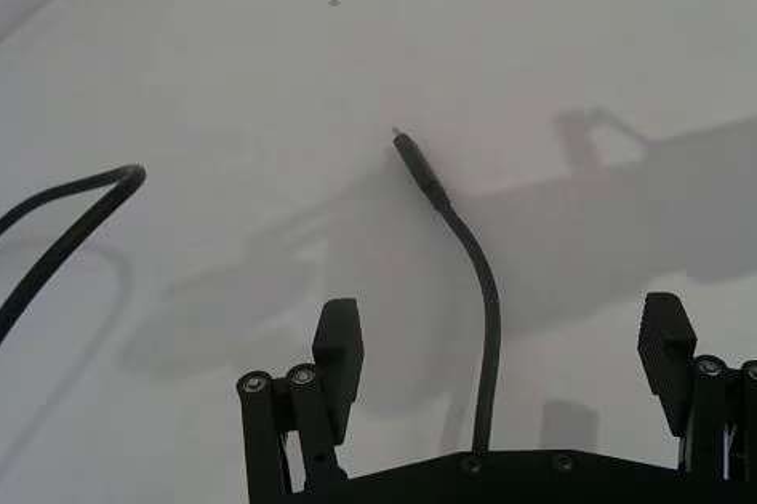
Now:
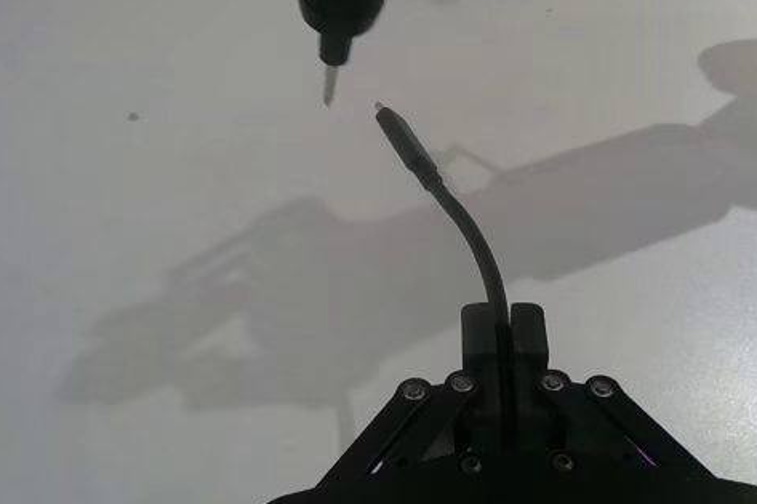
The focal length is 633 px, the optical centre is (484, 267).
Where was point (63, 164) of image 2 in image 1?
[294, 83]
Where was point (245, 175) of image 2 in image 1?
[454, 97]
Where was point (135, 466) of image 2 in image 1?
hidden
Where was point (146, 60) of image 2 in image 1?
out of view
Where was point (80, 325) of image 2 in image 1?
[294, 219]
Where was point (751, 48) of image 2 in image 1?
out of view
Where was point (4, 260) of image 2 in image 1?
[238, 160]
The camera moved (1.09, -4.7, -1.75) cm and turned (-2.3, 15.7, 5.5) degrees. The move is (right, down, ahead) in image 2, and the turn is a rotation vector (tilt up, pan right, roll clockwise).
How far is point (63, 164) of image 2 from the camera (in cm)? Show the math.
Same point in image 1: (294, 83)
Lens distortion: small
Without the rotation = (294, 83) rotated by (2.3, -15.7, -5.5) degrees = (56, 58)
Disparity in y = 58 − 164 = -106 px
Pixels from centre = 58 − 267 = -209 px
Depth = (focal length × move down − pixels from centre × move ahead) ÷ disparity = (633 × (-4.7) − (-209) × (-1.75)) ÷ (-106) = (-2975.1 − 365.75) ÷ (-106) = -3340.85 ÷ (-106) = 31.5 cm
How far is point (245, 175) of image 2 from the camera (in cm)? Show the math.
Same point in image 1: (454, 97)
Lens distortion: small
Without the rotation = (454, 97) rotated by (2.3, -15.7, -5.5) degrees = (253, 71)
Disparity in y = 71 − 175 = -104 px
Pixels from centre = 71 − 267 = -196 px
Depth = (focal length × move down − pixels from centre × move ahead) ÷ disparity = (633 × (-4.7) − (-196) × (-1.75)) ÷ (-104) = (-2975.1 − 343) ÷ (-104) = -3318.1 ÷ (-104) = 31.9 cm
